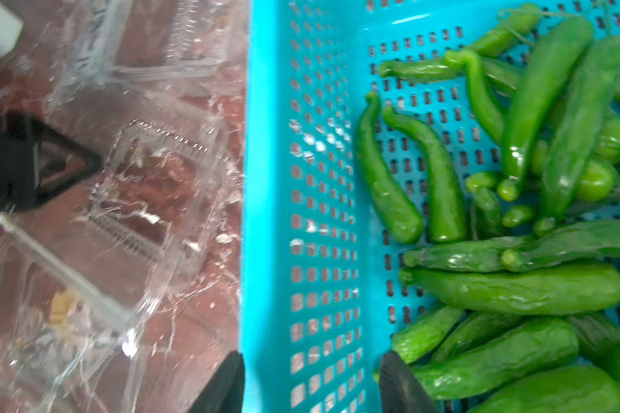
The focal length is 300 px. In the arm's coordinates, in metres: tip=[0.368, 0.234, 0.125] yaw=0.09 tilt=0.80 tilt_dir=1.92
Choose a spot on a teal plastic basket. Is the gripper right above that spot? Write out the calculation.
Teal plastic basket: pixel (307, 210)
Spot straight below the gripper: (345, 339)
Gap right in the picture ≈ -0.011 m
Gap up in the picture ≈ 0.057 m
Picture right, in the arm's axes = (cos(yaw), sin(yaw)) = (cos(0.09), sin(0.09)) = (0.996, 0.090)
Picture up, in the arm's axes = (-sin(yaw), cos(yaw)) = (-0.090, 0.996)
Move = gap right × picture right + gap up × picture up = -0.011 × (0.996, 0.090) + 0.057 × (-0.090, 0.996) = (-0.016, 0.056) m
Target = tip + move = (0.368, 0.234) + (-0.016, 0.056) = (0.352, 0.290) m
Distance to move = √((-0.016)² + 0.056²) = 0.058 m
Lined up (within 0.02 m)? 0.058 ≥ 0.02, so no
